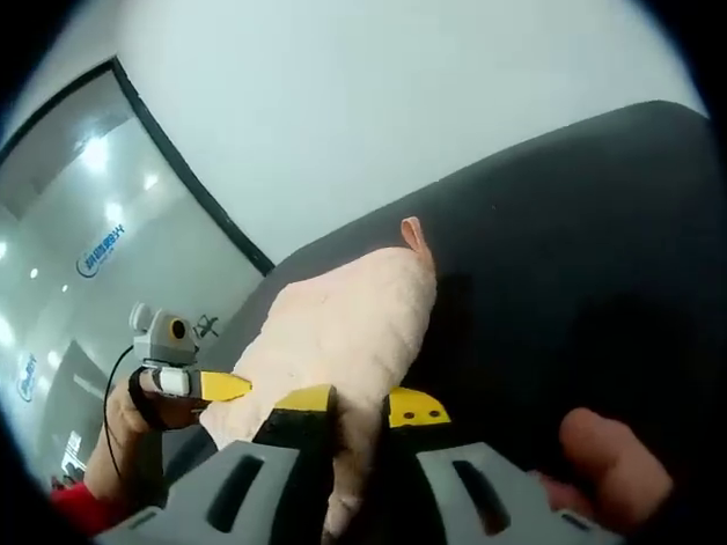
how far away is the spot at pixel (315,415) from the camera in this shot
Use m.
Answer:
around 0.081 m
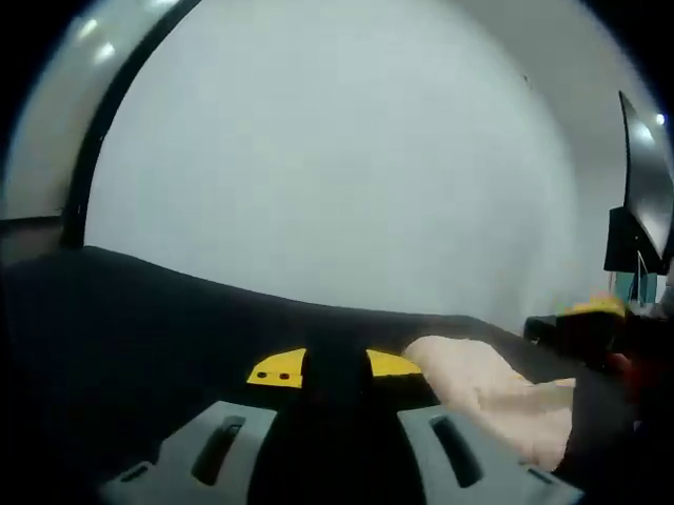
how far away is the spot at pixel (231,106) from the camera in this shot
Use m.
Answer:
around 0.350 m
